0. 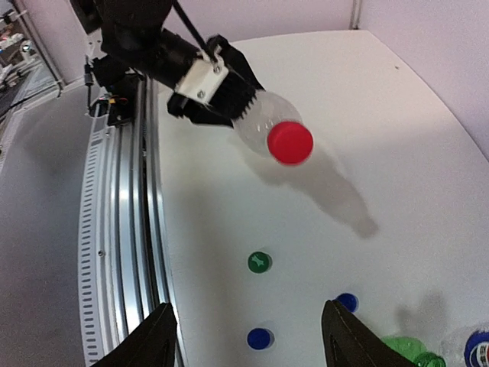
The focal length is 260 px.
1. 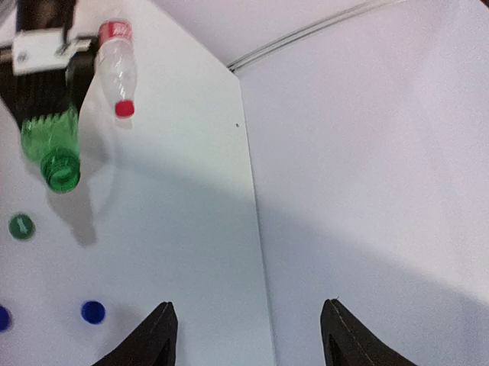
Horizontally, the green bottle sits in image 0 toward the right.
